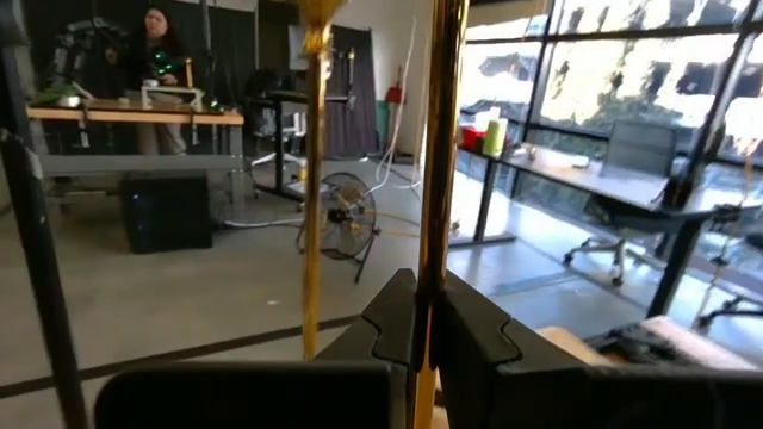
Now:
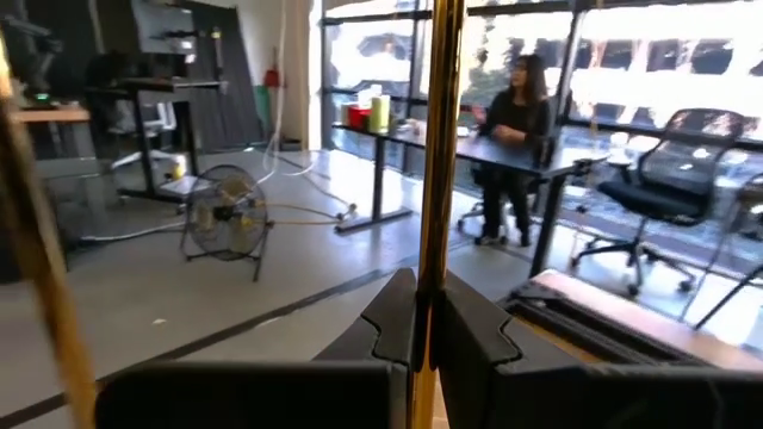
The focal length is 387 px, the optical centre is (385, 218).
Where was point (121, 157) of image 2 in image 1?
[258, 157]
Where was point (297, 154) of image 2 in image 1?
[408, 168]
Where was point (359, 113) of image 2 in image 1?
[474, 135]
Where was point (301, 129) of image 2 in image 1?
[414, 144]
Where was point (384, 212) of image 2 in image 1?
[487, 235]
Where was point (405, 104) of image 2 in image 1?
[522, 128]
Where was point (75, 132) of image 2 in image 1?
[231, 134]
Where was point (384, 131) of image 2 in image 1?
[497, 154]
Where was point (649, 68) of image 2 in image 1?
out of view
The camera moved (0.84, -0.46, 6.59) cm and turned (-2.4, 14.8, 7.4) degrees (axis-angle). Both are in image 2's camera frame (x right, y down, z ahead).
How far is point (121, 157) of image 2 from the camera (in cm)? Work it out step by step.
Same point in image 1: (258, 157)
Lens distortion: small
Without the rotation = (258, 157) rotated by (2.4, -14.8, -7.4) degrees = (123, 157)
Parallax in x = 123 − 121 = 2 px, too small to triangulate
Estimated depth ≈ 343.4 cm
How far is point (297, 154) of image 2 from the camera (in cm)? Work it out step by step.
Same point in image 1: (408, 168)
Lens distortion: small
Without the rotation = (408, 168) rotated by (2.4, -14.8, -7.4) degrees = (299, 154)
Parallax in x = 299 − 297 = 2 px, too small to triangulate
Estimated depth ≈ 494.7 cm
